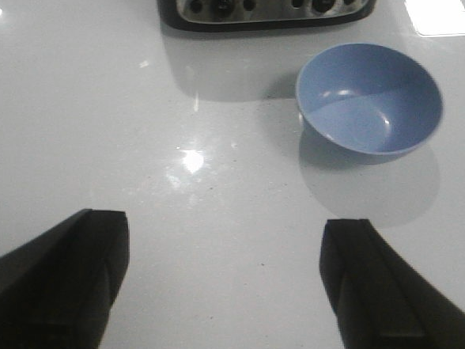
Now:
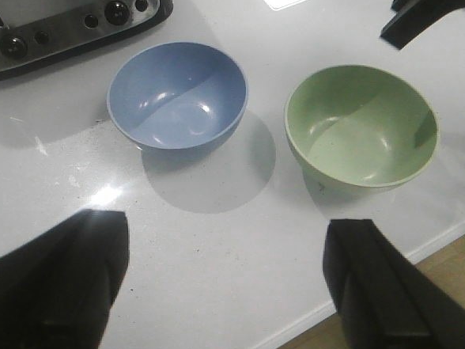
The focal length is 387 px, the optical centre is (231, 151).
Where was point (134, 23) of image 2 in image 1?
[333, 14]
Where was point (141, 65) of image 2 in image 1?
[334, 57]
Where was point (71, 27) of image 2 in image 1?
[278, 1]
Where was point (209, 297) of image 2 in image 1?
hidden
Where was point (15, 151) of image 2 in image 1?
[191, 98]
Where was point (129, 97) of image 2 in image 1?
[311, 84]
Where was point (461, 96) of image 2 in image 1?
out of view
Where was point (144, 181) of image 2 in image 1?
[298, 168]
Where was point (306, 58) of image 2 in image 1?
out of view
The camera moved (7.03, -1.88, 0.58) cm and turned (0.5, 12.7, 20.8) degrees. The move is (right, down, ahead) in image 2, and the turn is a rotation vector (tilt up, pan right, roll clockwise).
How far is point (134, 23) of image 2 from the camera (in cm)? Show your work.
In image 1: (333, 14)
Lens distortion: small
Without the rotation = (333, 14) rotated by (-0.5, -12.7, -20.8) degrees = (194, 9)
Shift in x = 194 - 134 = 60 px
Pixels from centre = 194 - 231 = -37 px
Depth = (focal length * move right - pixels from centre * move ahead) / shift = (387 * 7.03 - (-37) * 0.58) / 60 = (2720.61 - (-21.46)) / 60 = 2742.07 / 60 = 45.7 cm
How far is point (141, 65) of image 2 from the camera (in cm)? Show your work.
In image 1: (334, 57)
Lens distortion: small
Without the rotation = (334, 57) rotated by (-0.5, -12.7, -20.8) degrees = (210, 48)
Shift in x = 210 - 141 = 69 px
Pixels from centre = 210 - 231 = -21 px
Depth = (focal length * move right - pixels from centre * move ahead) / shift = (387 * 7.03 - (-21) * 0.58) / 69 = (2720.61 - (-12.18)) / 69 = 2732.79 / 69 = 39.6 cm
